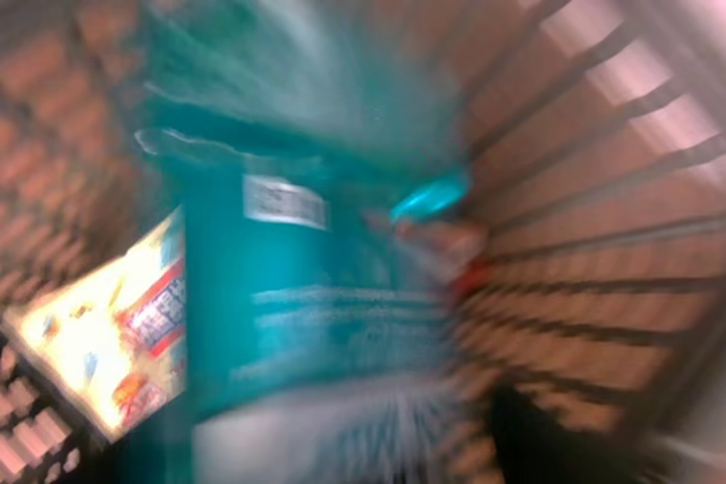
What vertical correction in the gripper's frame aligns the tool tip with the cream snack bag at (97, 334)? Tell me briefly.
It's 12.5 centimetres down in the gripper's frame.
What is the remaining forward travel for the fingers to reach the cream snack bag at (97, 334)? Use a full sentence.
Along the gripper's pointing direction, the cream snack bag at (97, 334) lies ahead of the fingertips by 18.2 centimetres.
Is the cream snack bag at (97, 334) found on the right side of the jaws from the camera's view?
no
